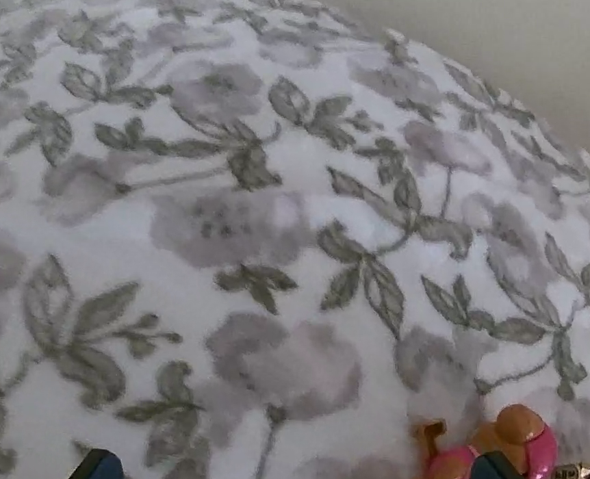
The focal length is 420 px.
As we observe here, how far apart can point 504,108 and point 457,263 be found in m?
0.203

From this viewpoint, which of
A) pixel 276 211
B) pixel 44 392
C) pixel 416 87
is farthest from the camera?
pixel 416 87

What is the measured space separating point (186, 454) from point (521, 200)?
0.863 ft

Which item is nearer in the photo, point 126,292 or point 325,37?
point 126,292

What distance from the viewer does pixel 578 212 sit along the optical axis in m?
0.281

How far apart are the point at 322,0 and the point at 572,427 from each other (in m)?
0.433

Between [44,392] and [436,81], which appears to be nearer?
[44,392]

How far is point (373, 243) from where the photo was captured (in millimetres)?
214

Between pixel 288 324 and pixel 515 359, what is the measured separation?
123mm

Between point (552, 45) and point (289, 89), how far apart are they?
0.273 meters

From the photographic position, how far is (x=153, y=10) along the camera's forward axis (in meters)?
0.330

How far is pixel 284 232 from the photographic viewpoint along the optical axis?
20.6 centimetres

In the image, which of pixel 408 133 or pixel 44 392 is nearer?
pixel 44 392

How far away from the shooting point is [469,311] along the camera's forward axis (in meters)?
0.206

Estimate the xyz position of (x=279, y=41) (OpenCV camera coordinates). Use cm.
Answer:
(-1.2, -16.5, 32.0)

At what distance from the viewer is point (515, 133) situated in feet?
1.036

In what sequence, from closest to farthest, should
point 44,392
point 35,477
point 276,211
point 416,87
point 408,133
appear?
point 35,477 → point 44,392 → point 276,211 → point 408,133 → point 416,87

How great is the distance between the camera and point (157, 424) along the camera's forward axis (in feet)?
0.485

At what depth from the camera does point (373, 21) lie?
0.379m

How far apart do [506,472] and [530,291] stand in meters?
0.166

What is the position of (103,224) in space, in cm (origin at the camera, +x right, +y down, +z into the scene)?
(-9.2, -1.1, 19.0)

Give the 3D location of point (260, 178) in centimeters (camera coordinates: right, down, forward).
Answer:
(-1.9, -3.4, 22.9)

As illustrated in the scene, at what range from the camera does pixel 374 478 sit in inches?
5.94
